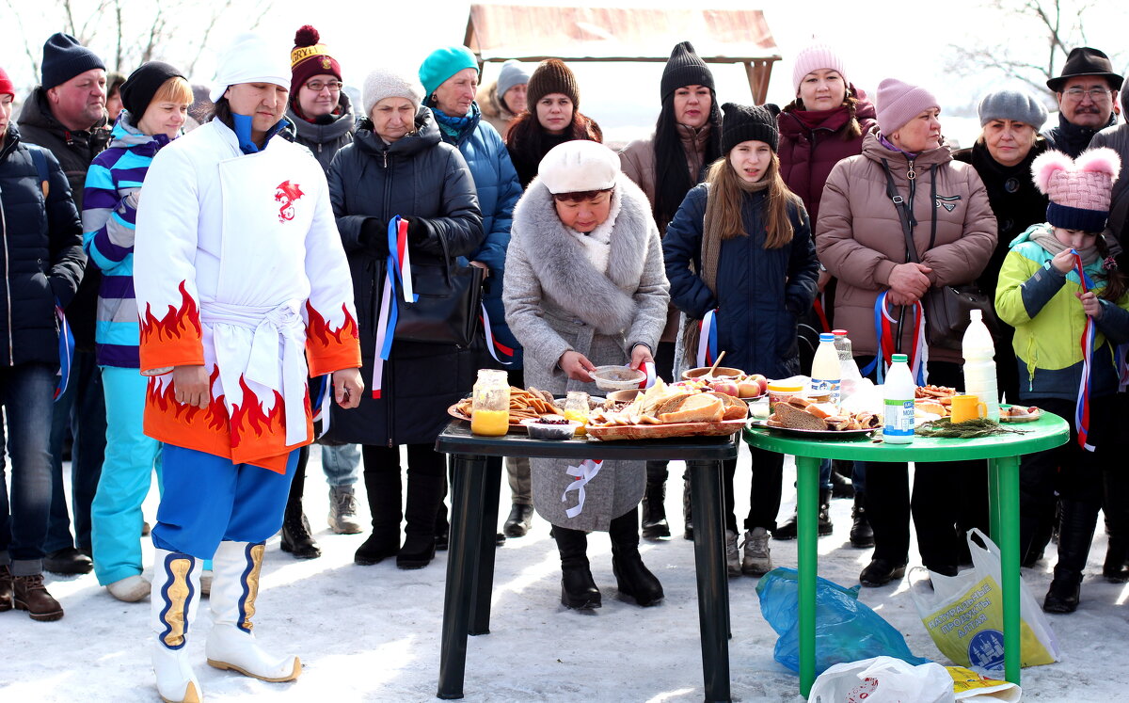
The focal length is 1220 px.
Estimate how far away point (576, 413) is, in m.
3.842
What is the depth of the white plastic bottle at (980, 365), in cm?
380.5
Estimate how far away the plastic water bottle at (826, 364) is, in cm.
383.2
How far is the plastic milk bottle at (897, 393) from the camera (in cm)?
349.2
